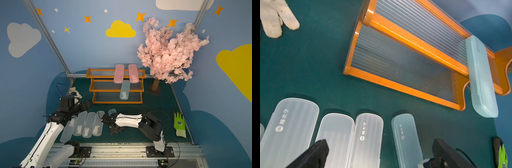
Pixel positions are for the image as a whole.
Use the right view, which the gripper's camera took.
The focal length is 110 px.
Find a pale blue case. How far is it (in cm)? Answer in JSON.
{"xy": [482, 77], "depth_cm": 26.5}
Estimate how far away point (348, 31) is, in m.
0.328
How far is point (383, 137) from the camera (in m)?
0.298
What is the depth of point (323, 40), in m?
0.288
